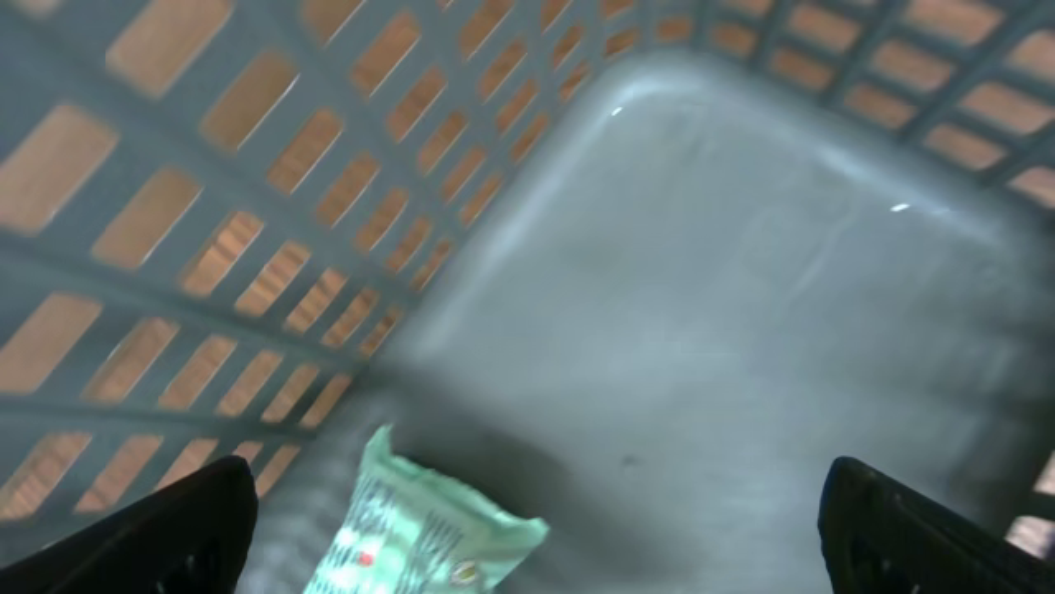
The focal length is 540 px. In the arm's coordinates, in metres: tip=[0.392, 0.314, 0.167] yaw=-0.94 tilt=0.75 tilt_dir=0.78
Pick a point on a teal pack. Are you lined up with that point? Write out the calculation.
Teal pack: at (426, 538)
Going straight down, the gripper lands at: (574, 467)
Offset right in the picture ~ -0.057 m
Offset up in the picture ~ -0.027 m
Picture right, in the arm's axes = (cos(yaw), sin(yaw)) = (cos(-0.94), sin(-0.94)) = (0.590, -0.808)
Picture up, in the arm's axes = (-sin(yaw), cos(yaw)) = (0.808, 0.590)
Move = offset right * picture right + offset up * picture up = -0.057 * (0.590, -0.808) + (-0.027) * (0.808, 0.590) = (-0.055, 0.030) m
Goal = tip + move = (0.392, 0.314) + (-0.055, 0.030) = (0.337, 0.344) m
Length of the move = sqrt((-0.055)**2 + 0.030**2) = 0.063 m
Lined up (within 0.02 m)? 0.063 >= 0.02, so no
